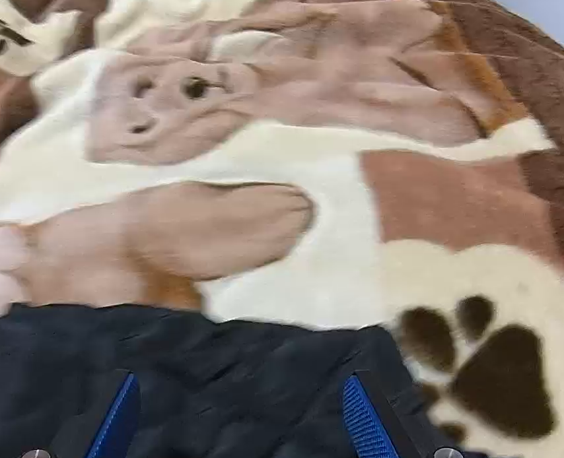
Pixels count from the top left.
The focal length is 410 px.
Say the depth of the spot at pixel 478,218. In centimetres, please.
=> 29.1
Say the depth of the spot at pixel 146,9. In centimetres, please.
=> 70.7
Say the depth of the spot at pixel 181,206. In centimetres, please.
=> 33.4
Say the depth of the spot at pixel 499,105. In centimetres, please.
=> 37.8
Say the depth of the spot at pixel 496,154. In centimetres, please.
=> 33.7
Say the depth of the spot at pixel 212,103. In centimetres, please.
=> 44.4
